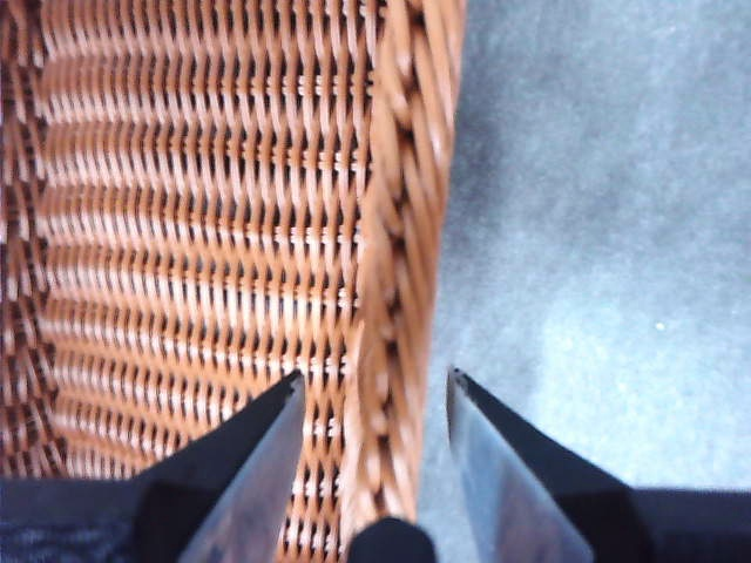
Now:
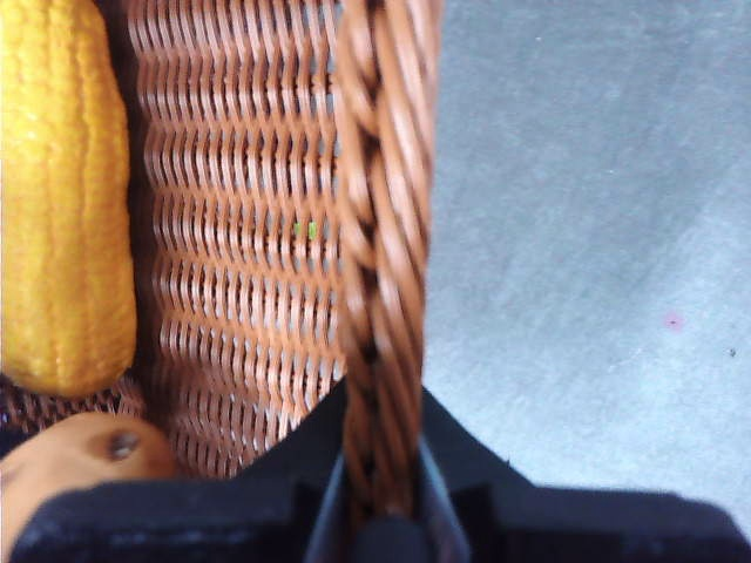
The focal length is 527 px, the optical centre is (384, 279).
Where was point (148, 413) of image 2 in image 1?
out of view
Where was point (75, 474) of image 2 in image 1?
out of view
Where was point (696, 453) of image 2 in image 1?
out of view
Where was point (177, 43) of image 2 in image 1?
out of view
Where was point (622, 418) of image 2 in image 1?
out of view
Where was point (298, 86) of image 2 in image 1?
out of view
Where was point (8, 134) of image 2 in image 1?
out of view
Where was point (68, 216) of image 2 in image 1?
out of view
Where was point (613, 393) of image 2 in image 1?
out of view
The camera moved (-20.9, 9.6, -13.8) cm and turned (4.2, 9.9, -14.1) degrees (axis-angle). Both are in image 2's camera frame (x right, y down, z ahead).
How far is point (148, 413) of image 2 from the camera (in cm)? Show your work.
In image 1: out of view, so can't triangulate
Estimated depth ≈ 21.5 cm
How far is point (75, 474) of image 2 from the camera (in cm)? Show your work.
In image 1: out of view, so can't triangulate
Estimated depth ≈ 17.2 cm
